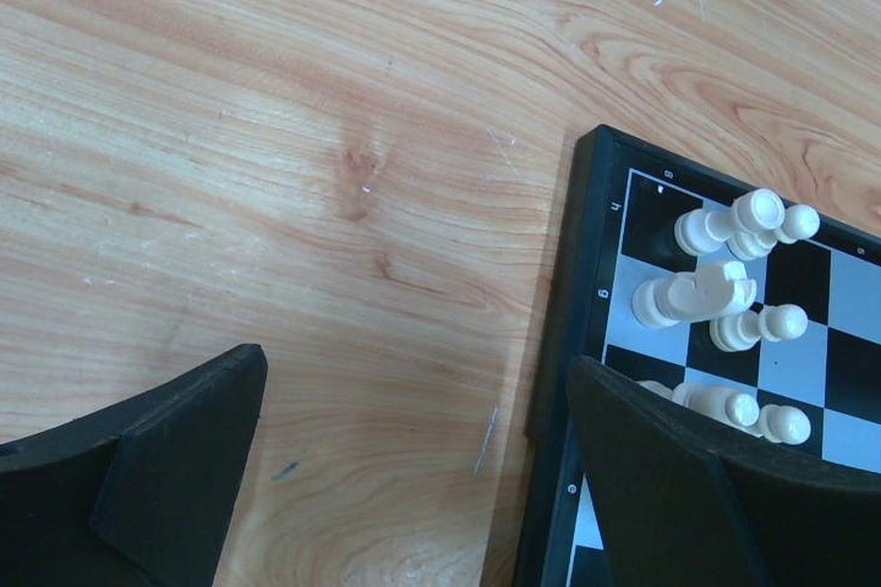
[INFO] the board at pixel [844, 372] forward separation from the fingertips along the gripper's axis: 27mm
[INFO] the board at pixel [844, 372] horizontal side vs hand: right
